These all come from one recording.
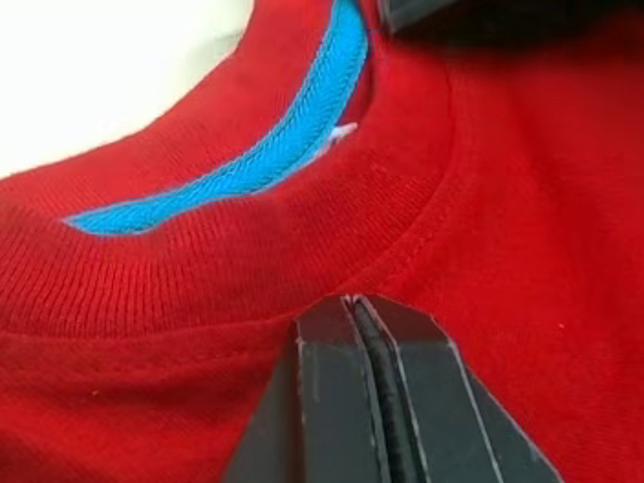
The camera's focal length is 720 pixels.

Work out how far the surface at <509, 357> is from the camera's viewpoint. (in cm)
10.6 cm

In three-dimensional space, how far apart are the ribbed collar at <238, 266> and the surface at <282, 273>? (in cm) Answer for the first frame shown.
0.6 cm

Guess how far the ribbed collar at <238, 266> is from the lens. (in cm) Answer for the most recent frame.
10.3 cm

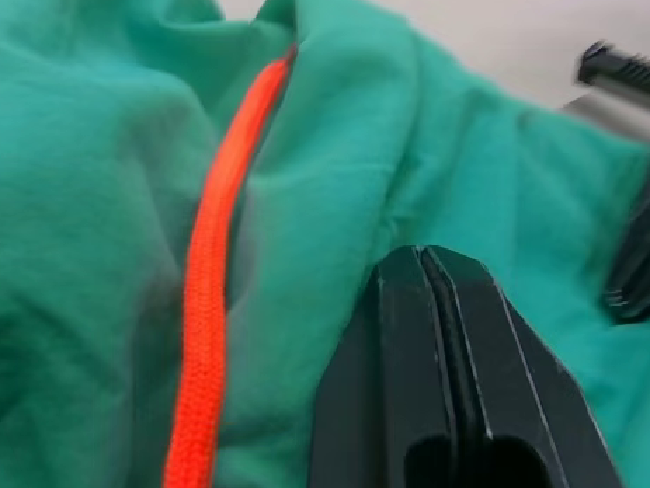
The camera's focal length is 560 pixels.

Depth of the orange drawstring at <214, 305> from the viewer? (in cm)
7.8 cm

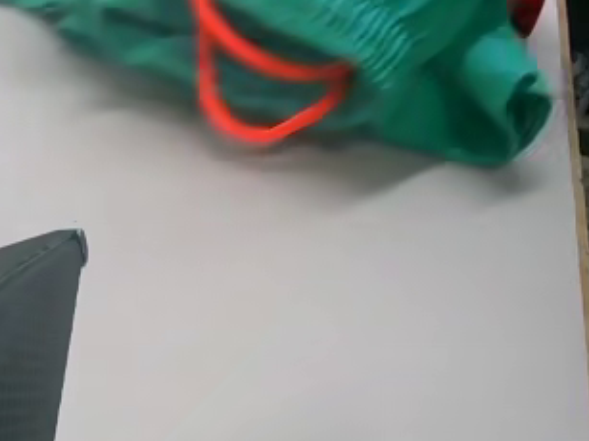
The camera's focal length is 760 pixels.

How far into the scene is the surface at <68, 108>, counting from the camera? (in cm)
28.8 cm

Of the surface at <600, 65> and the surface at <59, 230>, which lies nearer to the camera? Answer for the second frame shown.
the surface at <59, 230>

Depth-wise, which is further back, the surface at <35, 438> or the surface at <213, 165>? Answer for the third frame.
the surface at <213, 165>

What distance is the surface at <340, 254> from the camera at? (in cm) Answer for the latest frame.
24.3 cm

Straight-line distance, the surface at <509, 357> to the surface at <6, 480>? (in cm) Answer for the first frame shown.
6.9 cm

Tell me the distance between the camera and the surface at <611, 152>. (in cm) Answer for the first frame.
13.7 cm

